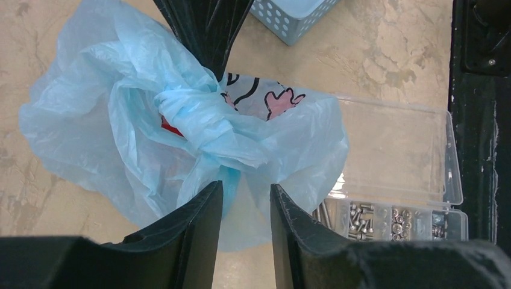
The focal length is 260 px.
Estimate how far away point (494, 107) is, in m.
0.38
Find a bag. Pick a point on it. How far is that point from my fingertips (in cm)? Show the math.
Where the fingertips would meet: at (245, 189), depth ≈ 14.8 cm
Bag: at (125, 87), depth ≈ 16.2 cm
Forward = object depth - fingertip depth = 16.2 - 14.8 = 1.4 cm
Right of the fingertips ≈ -7.7 cm
Down from the fingertips ≈ -6.1 cm
Straight-line distance = √(forward² + right² + down²) = √(1.4² + (-7.7)² + (-6.1)²) = 9.9 cm
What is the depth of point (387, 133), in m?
0.37
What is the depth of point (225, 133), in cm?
13.9
